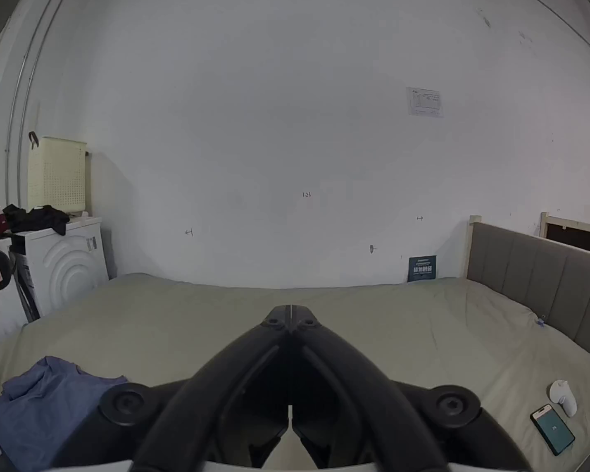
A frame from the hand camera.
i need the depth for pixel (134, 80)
I'd say 1037 millimeters.
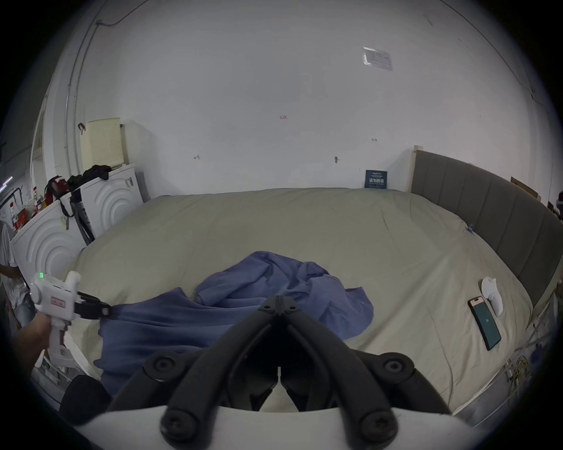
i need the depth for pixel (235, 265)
I'd say 419 millimeters.
